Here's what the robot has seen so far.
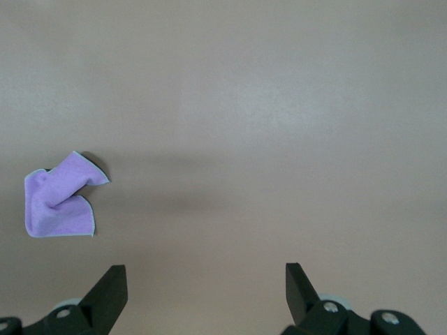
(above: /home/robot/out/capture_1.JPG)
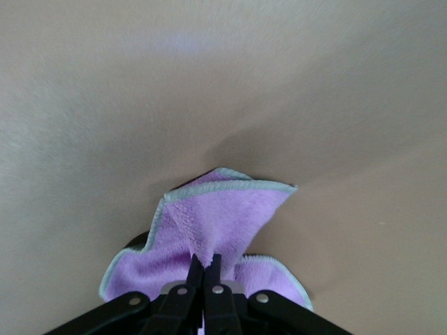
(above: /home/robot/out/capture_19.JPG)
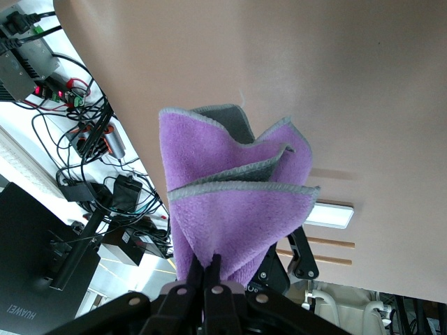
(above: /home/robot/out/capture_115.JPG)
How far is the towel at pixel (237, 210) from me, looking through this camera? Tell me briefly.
The towel at pixel (237, 210) sits 5.9 inches from the camera.
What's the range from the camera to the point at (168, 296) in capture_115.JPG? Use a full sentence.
The camera is separated from the point at (168, 296) in capture_115.JPG by 4.5 inches.
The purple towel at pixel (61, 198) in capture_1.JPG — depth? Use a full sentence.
The depth of the purple towel at pixel (61, 198) in capture_1.JPG is 21.3 inches.
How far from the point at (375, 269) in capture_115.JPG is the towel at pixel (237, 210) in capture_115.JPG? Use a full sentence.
The real-world distance between the towel at pixel (237, 210) in capture_115.JPG and the point at (375, 269) in capture_115.JPG is approximately 40.4 inches.
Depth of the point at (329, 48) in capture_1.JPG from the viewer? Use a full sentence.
The point at (329, 48) in capture_1.JPG appears at a camera distance of 21.2 inches.
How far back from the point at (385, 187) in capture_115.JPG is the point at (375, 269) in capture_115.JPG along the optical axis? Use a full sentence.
The point at (375, 269) in capture_115.JPG is more remote from the camera than the point at (385, 187) in capture_115.JPG by 13.7 inches.
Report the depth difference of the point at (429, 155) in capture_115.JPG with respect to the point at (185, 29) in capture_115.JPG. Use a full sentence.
The additional distance from the camera to the point at (429, 155) in capture_115.JPG, beyond the point at (185, 29) in capture_115.JPG, is 3.5 inches.
